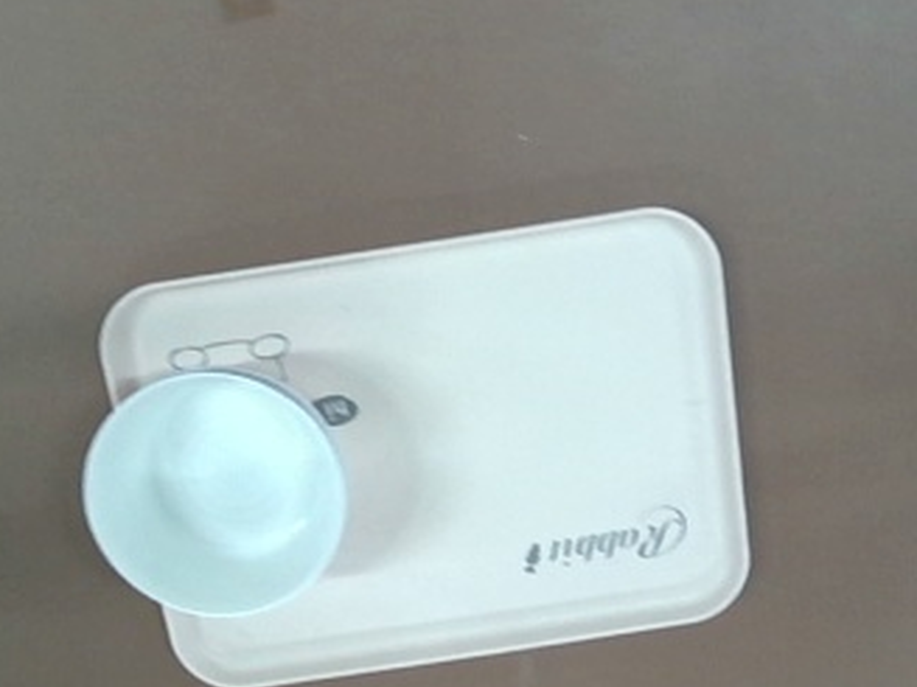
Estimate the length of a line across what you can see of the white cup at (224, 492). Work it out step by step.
True size ≈ 12.1 cm
Opposite edges: (84, 474), (345, 508)
Size in the image = sqrt((345 - 84)^2 + (508 - 474)^2) = 263 px
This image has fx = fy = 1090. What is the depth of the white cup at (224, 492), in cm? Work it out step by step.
Depth = focal length * true size / size in the image = 1090 * 12.1 / 263 = 50.1 cm
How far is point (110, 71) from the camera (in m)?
0.506
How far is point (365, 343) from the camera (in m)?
0.540
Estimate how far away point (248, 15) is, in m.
0.502
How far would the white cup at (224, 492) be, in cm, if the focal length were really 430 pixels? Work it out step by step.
Depth = focal length * true size / size in the image = 430 * 12.1 / 263 = 19.8 cm
